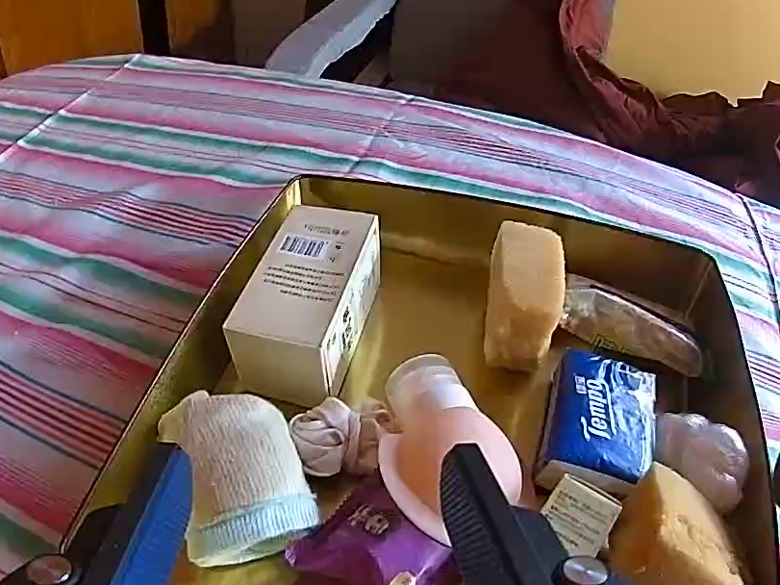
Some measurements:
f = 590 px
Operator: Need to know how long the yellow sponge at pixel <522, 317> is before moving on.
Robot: Roughly 7.5cm
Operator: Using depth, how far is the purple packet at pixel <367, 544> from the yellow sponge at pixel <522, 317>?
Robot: Roughly 12.7cm
